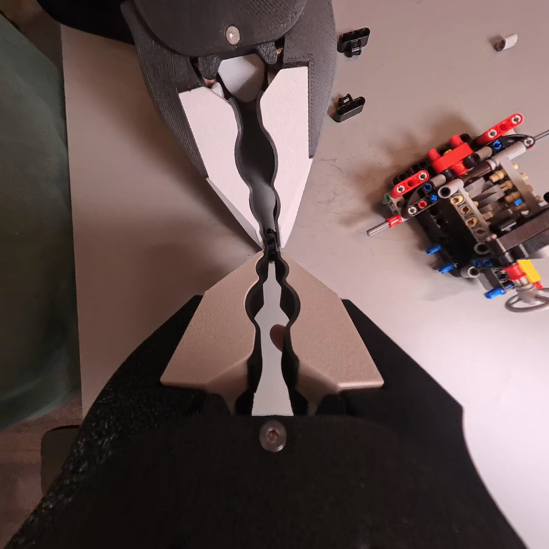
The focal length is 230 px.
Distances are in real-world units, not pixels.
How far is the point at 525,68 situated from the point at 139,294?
0.345 meters

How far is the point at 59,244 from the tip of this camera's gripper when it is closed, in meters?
0.185

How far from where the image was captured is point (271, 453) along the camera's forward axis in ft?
0.155

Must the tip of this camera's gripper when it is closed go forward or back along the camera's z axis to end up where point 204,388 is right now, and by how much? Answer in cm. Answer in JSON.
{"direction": "back", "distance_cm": 9.0}

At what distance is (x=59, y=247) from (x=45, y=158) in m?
0.073

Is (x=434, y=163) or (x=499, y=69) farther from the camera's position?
(x=499, y=69)

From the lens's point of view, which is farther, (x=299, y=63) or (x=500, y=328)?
(x=500, y=328)

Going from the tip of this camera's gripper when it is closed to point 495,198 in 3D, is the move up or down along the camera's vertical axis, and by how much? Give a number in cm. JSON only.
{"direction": "up", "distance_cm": 3.1}

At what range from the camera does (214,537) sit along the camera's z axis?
0.123 ft

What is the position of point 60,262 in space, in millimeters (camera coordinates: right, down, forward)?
(-179, -10, 193)

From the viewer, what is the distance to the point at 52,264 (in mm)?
186

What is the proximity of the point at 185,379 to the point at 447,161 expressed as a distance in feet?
0.623

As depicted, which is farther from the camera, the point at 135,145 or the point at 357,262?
the point at 135,145

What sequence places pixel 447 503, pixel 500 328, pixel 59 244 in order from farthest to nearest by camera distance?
pixel 59 244
pixel 500 328
pixel 447 503

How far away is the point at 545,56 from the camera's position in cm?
16.7

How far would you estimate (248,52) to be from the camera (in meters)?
0.112

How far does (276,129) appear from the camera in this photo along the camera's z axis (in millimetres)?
123

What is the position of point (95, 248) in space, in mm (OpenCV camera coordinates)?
(-159, -24, 205)

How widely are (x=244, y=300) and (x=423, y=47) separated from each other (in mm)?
240

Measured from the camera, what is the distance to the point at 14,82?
0.177m

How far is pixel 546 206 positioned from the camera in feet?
0.442

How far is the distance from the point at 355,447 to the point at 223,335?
4.8 cm

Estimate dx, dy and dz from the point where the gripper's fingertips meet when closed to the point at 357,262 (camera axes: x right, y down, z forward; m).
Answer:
(0.064, 0.005, 0.026)

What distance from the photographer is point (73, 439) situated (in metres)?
0.273

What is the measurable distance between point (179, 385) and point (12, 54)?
0.292 m

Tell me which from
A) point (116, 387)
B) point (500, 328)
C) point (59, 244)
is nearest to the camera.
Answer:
point (116, 387)

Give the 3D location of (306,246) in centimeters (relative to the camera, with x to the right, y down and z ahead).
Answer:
(2.5, -2.2, 18.4)
